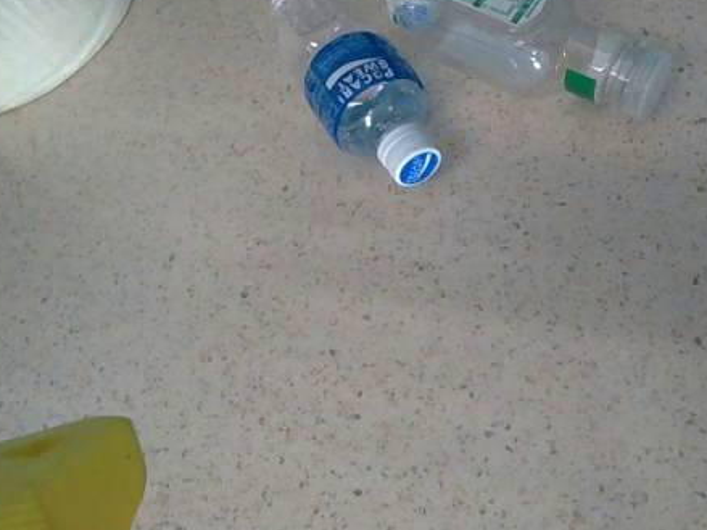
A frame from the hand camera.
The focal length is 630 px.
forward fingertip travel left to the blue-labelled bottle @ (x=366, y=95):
27 cm
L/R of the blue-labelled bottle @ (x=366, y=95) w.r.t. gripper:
left
